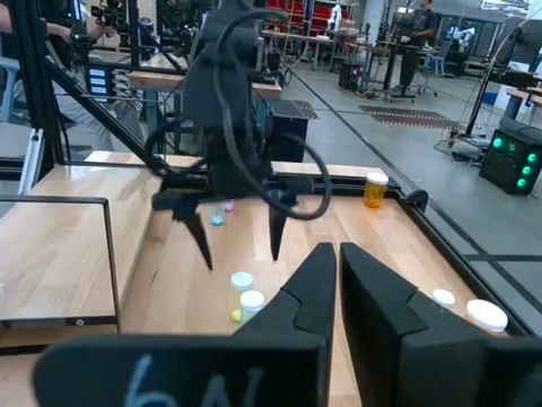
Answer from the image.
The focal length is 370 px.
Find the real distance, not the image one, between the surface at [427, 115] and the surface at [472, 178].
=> 2.15 m
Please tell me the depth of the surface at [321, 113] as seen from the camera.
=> 5.16 m
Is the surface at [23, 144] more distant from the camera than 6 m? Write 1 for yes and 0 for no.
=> 0
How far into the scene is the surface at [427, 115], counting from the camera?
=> 5.55 m
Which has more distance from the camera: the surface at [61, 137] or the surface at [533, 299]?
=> the surface at [533, 299]
